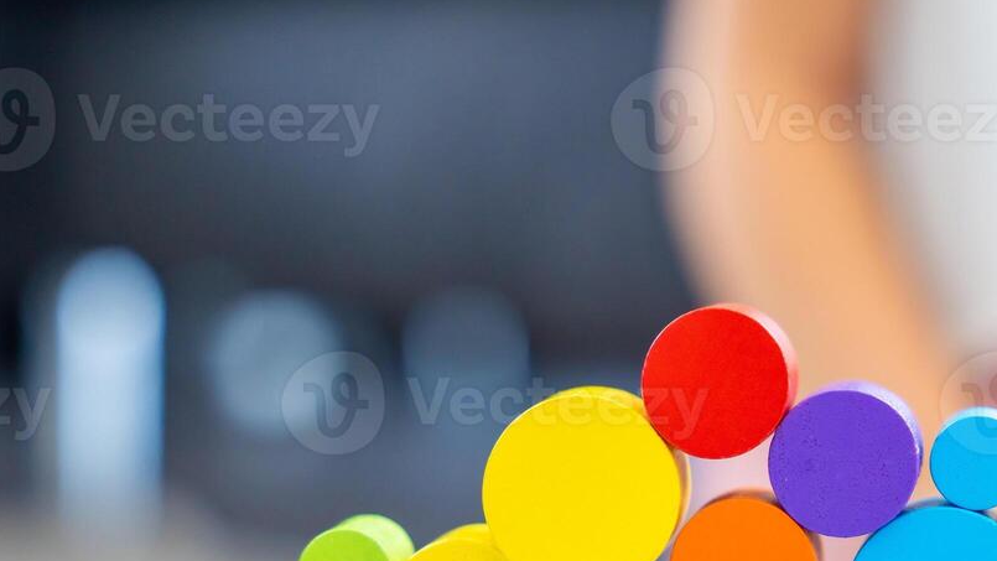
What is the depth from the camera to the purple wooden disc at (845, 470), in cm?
91.6
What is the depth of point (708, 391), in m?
0.915
